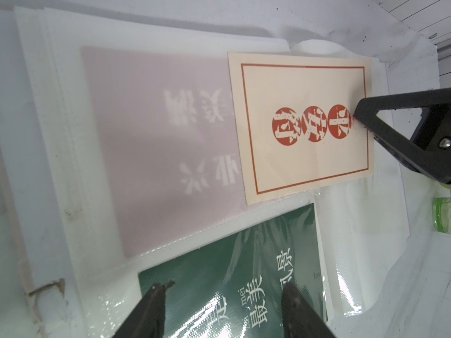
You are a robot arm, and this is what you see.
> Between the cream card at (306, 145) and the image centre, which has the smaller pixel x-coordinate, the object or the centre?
The centre
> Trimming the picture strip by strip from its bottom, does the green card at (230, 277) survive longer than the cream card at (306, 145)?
No
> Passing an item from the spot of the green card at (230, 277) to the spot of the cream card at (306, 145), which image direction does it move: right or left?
Right
